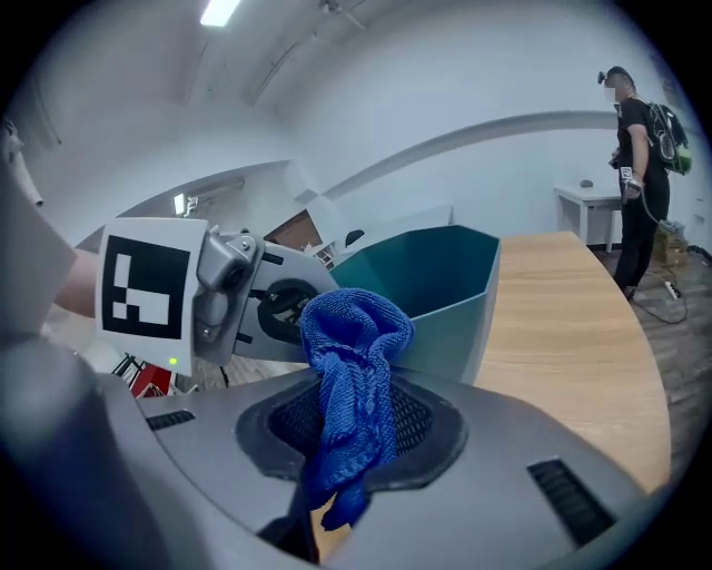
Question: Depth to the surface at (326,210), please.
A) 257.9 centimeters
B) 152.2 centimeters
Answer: A

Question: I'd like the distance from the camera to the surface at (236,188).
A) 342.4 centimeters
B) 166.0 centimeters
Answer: A

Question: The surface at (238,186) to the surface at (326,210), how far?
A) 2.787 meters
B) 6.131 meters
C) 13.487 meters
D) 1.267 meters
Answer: A

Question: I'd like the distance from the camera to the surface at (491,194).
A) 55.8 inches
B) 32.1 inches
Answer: A

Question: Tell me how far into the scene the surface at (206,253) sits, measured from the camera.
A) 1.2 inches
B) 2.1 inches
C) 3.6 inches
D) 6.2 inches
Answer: C

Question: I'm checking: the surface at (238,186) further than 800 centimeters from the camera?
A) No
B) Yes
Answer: A

